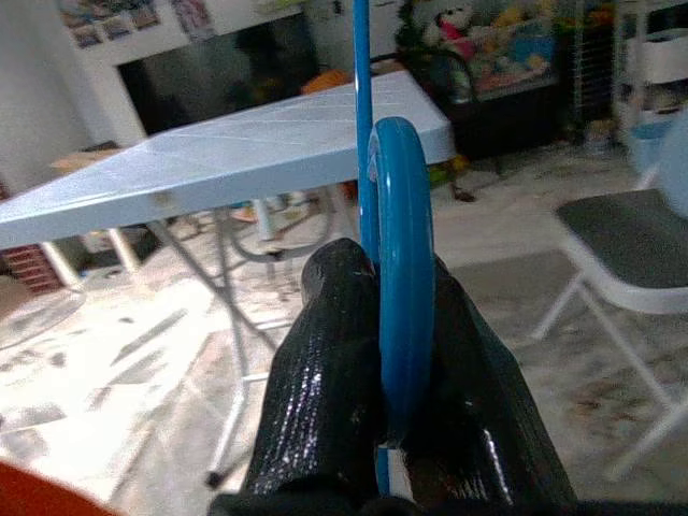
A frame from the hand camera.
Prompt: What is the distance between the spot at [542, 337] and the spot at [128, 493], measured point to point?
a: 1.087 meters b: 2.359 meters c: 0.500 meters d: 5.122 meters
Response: a

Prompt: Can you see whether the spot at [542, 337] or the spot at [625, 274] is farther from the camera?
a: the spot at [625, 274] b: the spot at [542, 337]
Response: b

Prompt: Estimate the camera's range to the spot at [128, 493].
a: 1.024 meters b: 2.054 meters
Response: a

